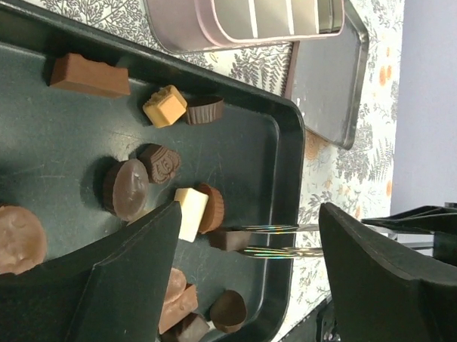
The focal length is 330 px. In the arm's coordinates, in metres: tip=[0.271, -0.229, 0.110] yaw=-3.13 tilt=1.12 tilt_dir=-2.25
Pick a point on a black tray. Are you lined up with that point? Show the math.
Black tray: pixel (35, 139)
Going straight down, the gripper lands at: (141, 187)
Gap right in the image: about -0.050 m
Gap up in the image: about 0.030 m
Image right, in the arm's axes = (cos(yaw), sin(yaw)) = (cos(-3.13), sin(-3.13)) = (-1.000, -0.012)
Image up, in the arm's axes = (-sin(yaw), cos(yaw)) = (0.012, -1.000)
Move = gap right * image right + gap up * image up = -0.050 * (-1.000, -0.012) + 0.030 * (0.012, -1.000) = (0.050, -0.029) m
New position = tip + move = (0.271, -0.229) + (0.050, -0.029) = (0.321, -0.258) m
Distance to move = sqrt(0.050^2 + (-0.029)^2) = 0.058 m
Lined up (within 0.02 m)? 0.058 >= 0.02, so no
